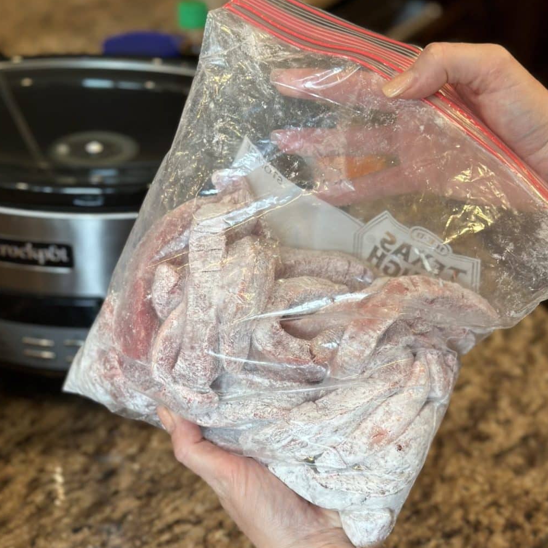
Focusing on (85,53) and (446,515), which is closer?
(446,515)

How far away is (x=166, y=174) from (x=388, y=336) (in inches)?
9.8

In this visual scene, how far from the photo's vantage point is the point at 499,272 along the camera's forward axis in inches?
23.9

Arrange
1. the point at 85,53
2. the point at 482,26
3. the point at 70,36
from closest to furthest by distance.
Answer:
the point at 85,53 → the point at 70,36 → the point at 482,26

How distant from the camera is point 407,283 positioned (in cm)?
57

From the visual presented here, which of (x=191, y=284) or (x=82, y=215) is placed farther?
(x=82, y=215)

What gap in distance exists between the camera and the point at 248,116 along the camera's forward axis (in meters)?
0.62

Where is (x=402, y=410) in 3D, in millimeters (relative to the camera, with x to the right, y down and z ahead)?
(101, 107, 540)

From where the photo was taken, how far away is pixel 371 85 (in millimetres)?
593

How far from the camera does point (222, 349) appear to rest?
0.55 metres

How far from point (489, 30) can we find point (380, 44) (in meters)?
1.98

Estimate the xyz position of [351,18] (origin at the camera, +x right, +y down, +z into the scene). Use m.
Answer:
(0.18, -0.59, 1.60)

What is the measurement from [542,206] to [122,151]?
50 centimetres

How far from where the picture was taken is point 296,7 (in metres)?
0.64

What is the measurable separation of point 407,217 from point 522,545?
1.33 ft

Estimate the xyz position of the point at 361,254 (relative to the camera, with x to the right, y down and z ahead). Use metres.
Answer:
(0.08, -0.02, 0.64)

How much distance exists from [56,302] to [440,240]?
45cm

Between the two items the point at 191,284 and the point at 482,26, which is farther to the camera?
the point at 482,26

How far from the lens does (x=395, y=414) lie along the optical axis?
1.77 feet

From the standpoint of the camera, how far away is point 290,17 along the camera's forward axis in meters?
0.62

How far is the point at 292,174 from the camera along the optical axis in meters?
0.62

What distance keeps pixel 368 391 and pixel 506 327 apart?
148mm

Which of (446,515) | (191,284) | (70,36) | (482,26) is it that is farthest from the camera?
(482,26)
